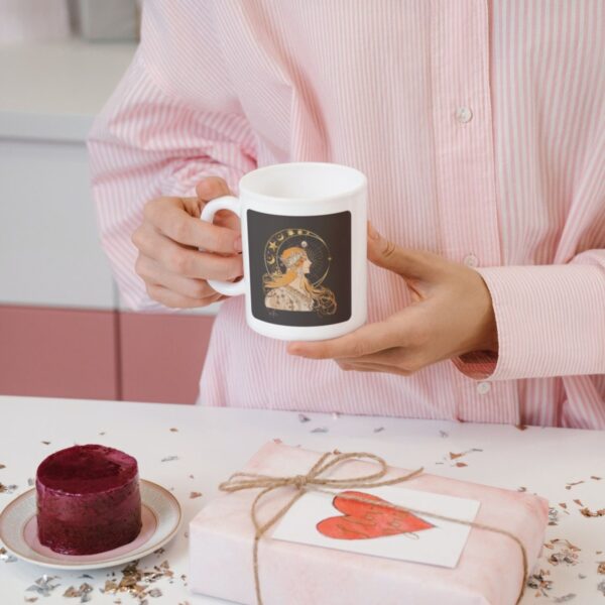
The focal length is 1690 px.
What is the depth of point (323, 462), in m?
1.025
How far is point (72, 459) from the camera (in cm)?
101.9
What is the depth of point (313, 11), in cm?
116.5
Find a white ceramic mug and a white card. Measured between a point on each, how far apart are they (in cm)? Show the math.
White ceramic mug: at (301, 249), depth: about 99.6 cm
White card: at (381, 520), depth: about 96.6 cm
Offset across the image: about 16.3 cm
Depth offset = 99.6 - 96.6 = 3.0 cm
Total distance = sqrt(offset across the image^2 + depth offset^2) = sqrt(16.3^2 + 3.0^2) = 16.6 cm
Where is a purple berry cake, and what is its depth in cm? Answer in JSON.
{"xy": [88, 500], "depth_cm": 99.6}
